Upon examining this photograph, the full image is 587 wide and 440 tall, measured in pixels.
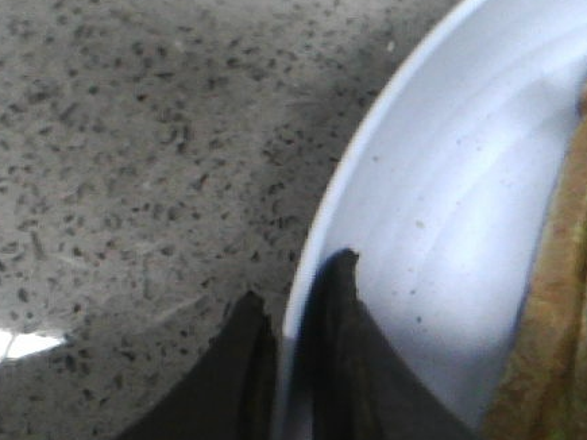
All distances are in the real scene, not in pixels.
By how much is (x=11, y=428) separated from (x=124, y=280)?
0.036m

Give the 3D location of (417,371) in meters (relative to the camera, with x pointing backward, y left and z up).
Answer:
(-0.152, -0.028, -0.035)

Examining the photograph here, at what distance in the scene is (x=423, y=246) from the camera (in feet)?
0.499

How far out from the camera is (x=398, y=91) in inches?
5.15

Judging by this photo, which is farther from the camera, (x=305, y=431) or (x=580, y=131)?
(x=580, y=131)

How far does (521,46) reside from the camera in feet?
0.486

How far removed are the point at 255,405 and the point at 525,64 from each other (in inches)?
4.02

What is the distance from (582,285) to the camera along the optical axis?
5.61 inches

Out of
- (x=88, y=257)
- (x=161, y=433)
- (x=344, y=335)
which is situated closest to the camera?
(x=161, y=433)

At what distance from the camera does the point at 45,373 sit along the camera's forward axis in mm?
136

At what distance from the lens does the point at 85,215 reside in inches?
5.45

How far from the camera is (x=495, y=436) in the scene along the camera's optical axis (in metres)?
0.151

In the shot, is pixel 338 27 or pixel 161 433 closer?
pixel 161 433

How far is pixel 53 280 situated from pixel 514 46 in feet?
0.366

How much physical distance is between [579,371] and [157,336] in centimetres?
8.7

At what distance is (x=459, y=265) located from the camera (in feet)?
0.509

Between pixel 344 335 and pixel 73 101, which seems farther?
pixel 73 101

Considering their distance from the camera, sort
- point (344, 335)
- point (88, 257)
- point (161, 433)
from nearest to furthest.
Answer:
1. point (161, 433)
2. point (344, 335)
3. point (88, 257)

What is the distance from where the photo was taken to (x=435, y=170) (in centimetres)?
15.0

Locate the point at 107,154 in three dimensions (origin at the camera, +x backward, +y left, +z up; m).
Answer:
(-0.139, 0.039, 0.014)

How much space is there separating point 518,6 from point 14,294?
12.1 centimetres

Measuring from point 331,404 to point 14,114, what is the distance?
3.46 inches

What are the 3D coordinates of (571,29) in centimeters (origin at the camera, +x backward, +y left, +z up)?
(-15.2, -6.4, 4.4)
